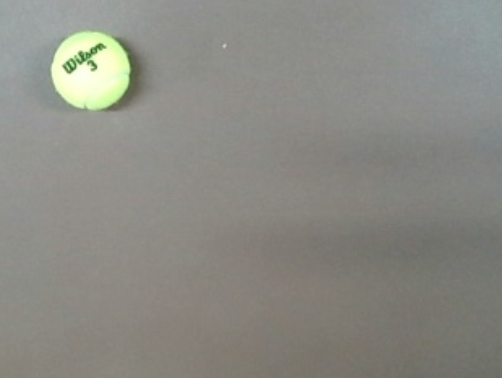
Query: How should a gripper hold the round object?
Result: Gently, around its middle
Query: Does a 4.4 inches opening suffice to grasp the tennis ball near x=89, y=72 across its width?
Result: Yes.
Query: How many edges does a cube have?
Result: Twelve edges
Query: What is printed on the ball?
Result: It has "Wilson" and the number 3 printed in black.
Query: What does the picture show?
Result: A yellow-green Wilson tennis ball sits on a plain grey surface.
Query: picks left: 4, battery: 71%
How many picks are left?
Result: There are 4 picks left.
